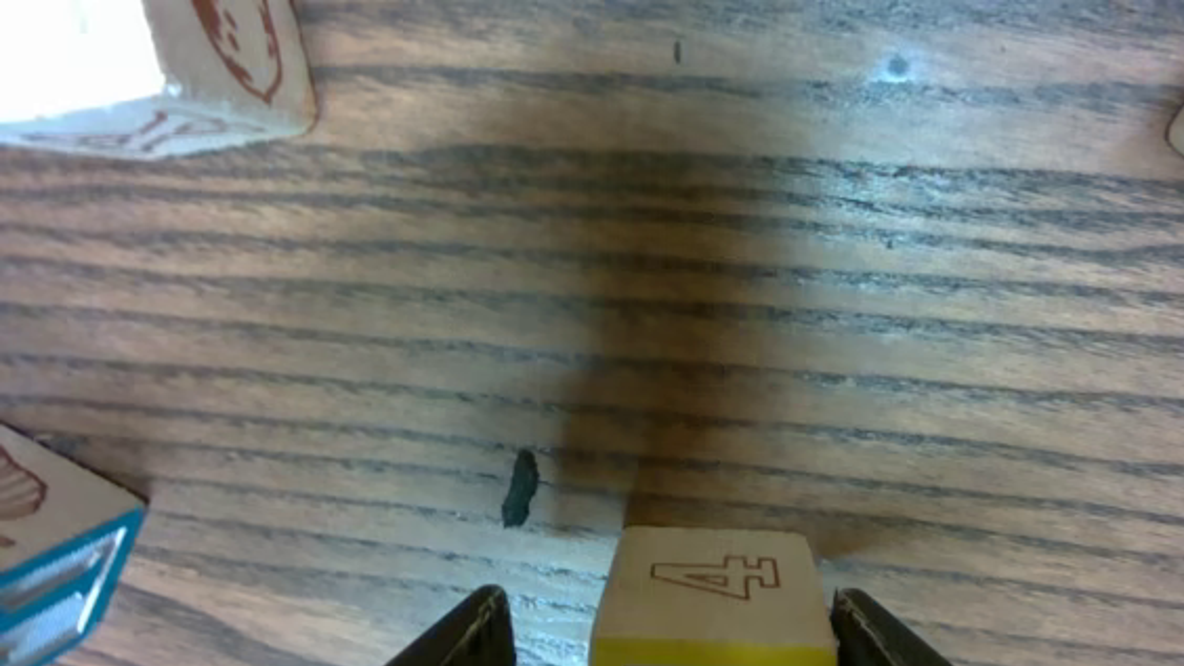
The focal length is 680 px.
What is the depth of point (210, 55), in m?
0.078
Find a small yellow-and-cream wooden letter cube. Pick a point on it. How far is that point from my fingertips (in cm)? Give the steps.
Where the fingertips would meet: at (664, 625), depth ~ 9.5 cm
Small yellow-and-cream wooden letter cube: at (710, 658), depth ~ 7.9 cm
Forward = object depth - fingertip depth = 7.9 - 9.5 = -1.6 cm
Right of the fingertips ~ 0.5 cm
Down from the fingertips ~ -0.2 cm
Total distance = sqrt(forward**2 + right**2 + down**2) = sqrt((-1.6)**2 + 0.5**2 + (-0.2)**2) = 1.7 cm
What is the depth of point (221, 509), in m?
0.115
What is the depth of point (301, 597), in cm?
11.7
